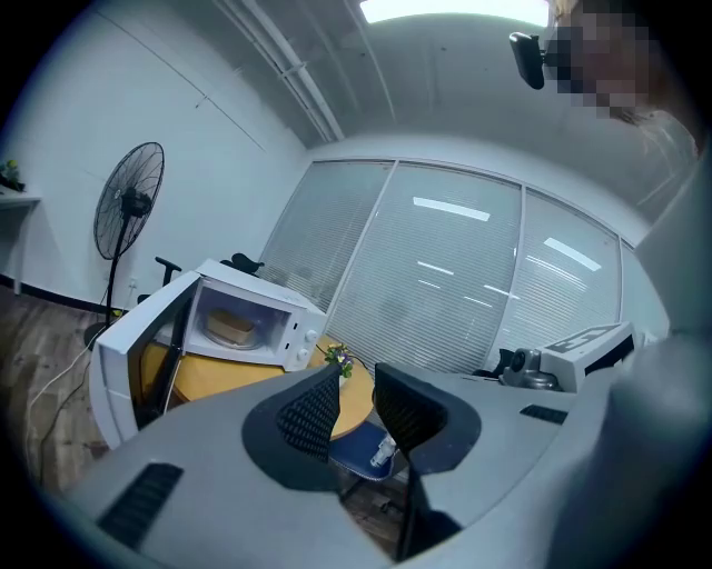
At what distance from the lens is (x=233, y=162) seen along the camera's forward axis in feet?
3.91

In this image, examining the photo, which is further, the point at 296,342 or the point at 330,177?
the point at 330,177

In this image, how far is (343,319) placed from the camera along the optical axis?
118.2 centimetres

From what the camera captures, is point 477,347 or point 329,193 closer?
point 477,347

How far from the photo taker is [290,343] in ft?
1.78

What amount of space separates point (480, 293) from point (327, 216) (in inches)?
53.22

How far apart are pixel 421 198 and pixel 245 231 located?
65.78 inches

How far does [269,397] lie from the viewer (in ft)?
0.21

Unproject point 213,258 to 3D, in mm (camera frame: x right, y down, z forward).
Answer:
(-1381, -237, 1317)

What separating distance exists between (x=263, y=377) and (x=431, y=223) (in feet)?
4.15

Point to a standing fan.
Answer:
(128,206)

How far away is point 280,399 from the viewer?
6.3cm

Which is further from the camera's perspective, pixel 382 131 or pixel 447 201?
pixel 382 131

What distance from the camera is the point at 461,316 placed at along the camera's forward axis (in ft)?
2.98

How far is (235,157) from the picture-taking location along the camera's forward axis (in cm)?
118.8

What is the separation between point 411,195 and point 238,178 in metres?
1.63

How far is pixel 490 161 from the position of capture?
99.0 centimetres

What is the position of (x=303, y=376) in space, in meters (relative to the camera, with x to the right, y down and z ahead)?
(-0.032, 0.055, 0.089)
